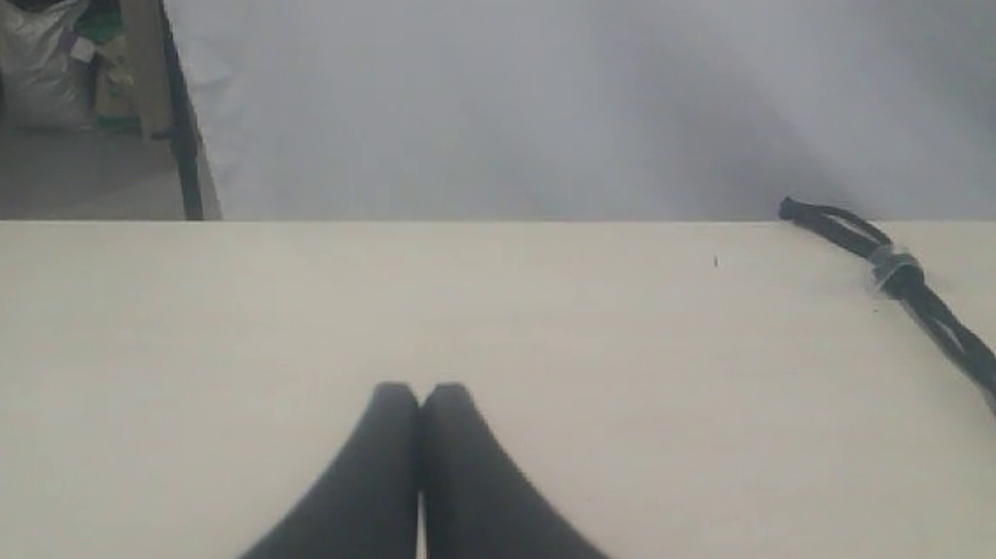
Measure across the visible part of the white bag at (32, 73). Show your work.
Real size ≈ 27.7 cm
Opposite edges: (31, 13), (34, 127)
Size in pixels = √((34 - 31)² + (127 - 13)²) = 114 px
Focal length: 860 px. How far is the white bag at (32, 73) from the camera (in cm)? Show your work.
Depth = focal length · real size / size in pixels = 860 · 27.7 / 114 = 209.0 cm
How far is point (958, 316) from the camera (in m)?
0.55
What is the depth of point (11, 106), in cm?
216.6
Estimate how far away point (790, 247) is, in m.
0.64
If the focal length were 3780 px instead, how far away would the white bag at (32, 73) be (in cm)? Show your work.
Depth = focal length · real size / size in pixels = 3780 · 27.7 / 114 = 918.5 cm
